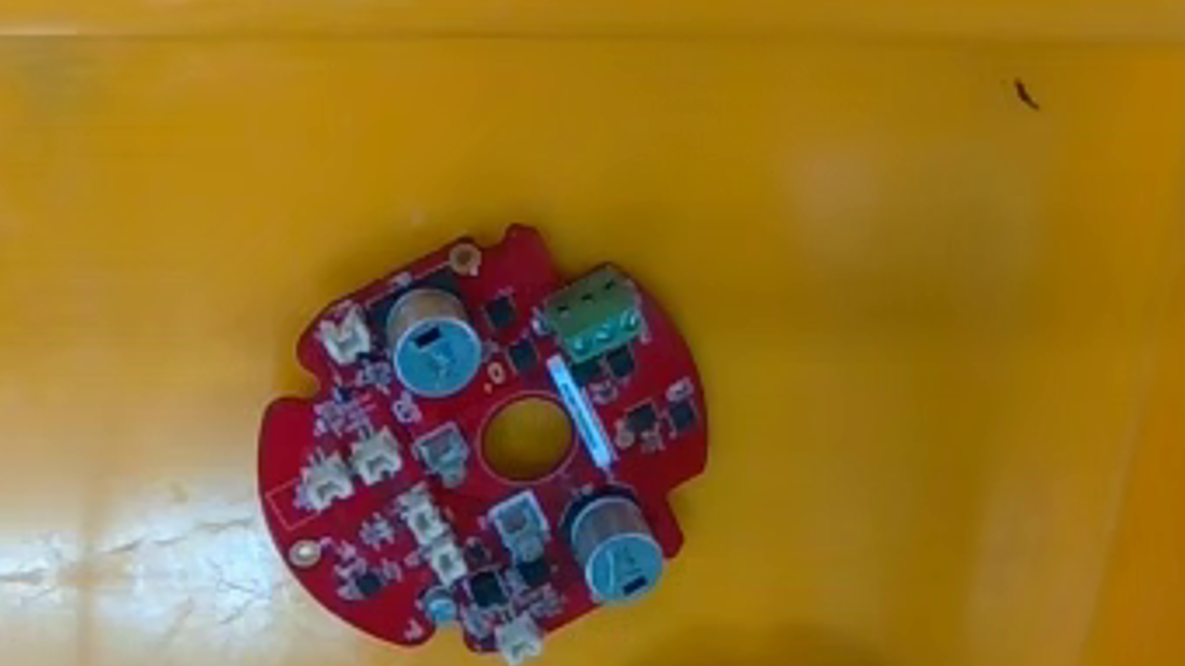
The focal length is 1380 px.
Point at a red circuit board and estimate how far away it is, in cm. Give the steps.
Position in the image: (385, 510)
Endpoints: (296, 575), (663, 316)
Size in the image = √((663 - 296)² + (575 - 316)²) = 449 px
Real size ≈ 9.1 cm
Depth = focal length · real size / size in the image = 1380 · 9.1 / 449 = 28.0 cm
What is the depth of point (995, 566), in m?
0.310
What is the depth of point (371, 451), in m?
0.265
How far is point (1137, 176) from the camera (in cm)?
27.6
